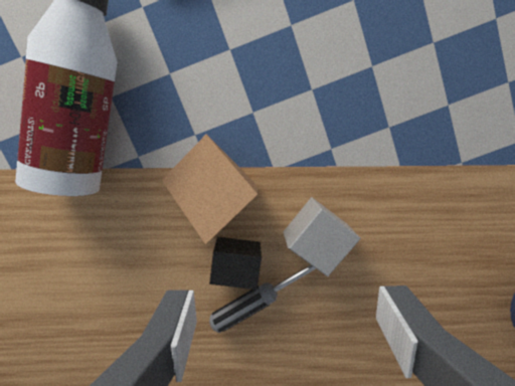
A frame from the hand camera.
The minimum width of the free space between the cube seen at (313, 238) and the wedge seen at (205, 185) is 4.1 centimeters.
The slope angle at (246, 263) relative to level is 0 deg.
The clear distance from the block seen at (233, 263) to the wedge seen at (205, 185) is 0.9 centimeters.
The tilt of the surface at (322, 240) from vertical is 90 deg.
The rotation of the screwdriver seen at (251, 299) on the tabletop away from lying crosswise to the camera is 32 deg.
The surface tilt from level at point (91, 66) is 50 deg.
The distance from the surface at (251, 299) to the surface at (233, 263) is 4.3 centimeters.
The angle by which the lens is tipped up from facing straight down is 12 deg.
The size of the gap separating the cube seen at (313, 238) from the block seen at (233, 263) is 2.0 centimeters.
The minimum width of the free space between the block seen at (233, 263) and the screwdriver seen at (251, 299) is 1.0 centimeters.
